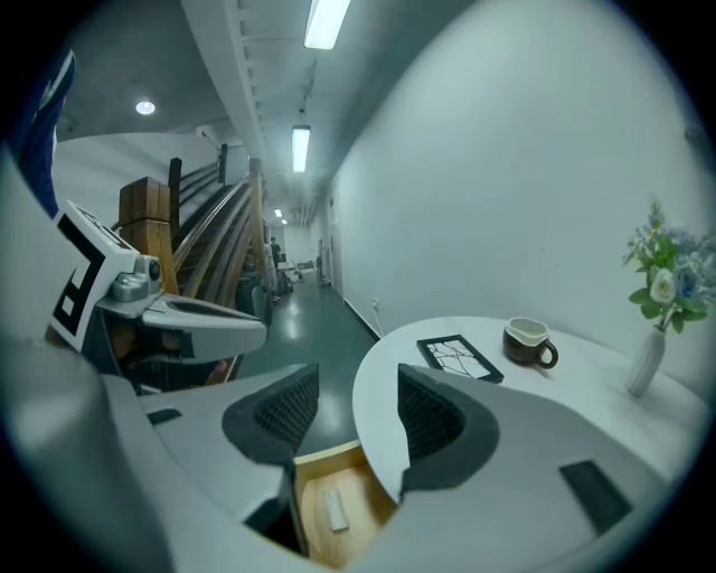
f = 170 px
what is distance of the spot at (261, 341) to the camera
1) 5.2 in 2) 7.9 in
1)
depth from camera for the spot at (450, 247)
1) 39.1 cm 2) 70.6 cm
2)
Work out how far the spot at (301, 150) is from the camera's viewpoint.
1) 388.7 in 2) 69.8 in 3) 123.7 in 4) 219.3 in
2)
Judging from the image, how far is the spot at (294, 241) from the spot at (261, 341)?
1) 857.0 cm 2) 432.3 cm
2)
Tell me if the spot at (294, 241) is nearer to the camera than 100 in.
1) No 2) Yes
1)
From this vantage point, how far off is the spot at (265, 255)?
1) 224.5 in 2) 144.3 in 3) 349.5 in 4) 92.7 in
4)
